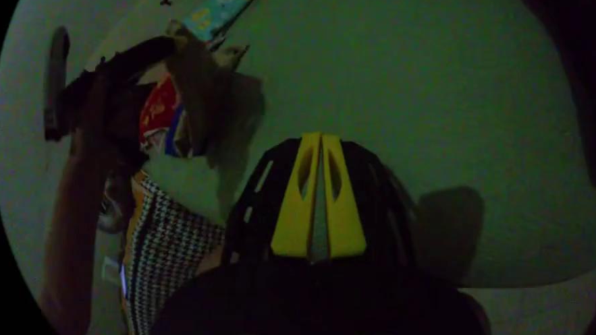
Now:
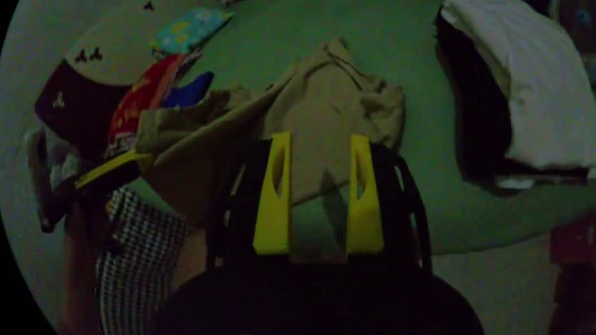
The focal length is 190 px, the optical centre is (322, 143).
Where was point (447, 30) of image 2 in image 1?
out of view
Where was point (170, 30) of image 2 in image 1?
[191, 20]
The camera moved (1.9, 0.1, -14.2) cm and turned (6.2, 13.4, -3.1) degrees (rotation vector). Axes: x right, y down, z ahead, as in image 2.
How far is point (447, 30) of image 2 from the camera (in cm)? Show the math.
Match in image 1: out of view, so can't triangulate
Depth: about 31.8 cm
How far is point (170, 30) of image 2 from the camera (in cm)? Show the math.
Match in image 1: (191, 20)
Lens distortion: too large to triangulate
Depth: about 99.1 cm
